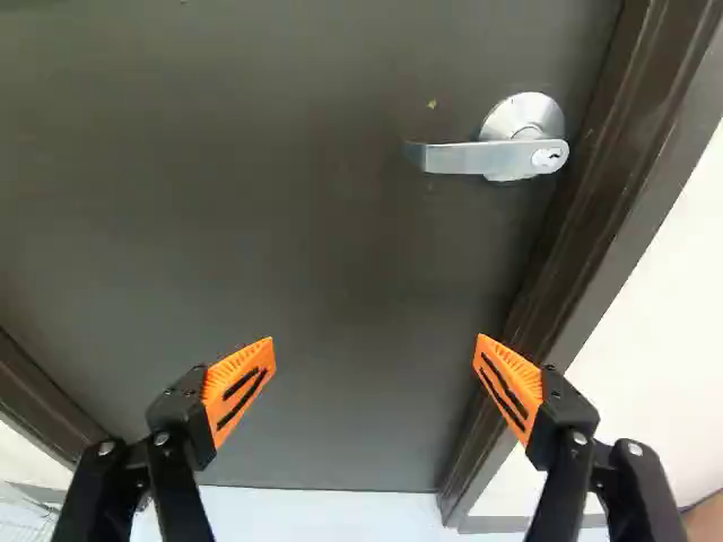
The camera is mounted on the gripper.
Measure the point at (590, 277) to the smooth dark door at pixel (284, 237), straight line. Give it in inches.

13.6 inches.

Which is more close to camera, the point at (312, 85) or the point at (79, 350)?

The point at (312, 85).

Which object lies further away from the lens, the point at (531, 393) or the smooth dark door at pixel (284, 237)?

The smooth dark door at pixel (284, 237).

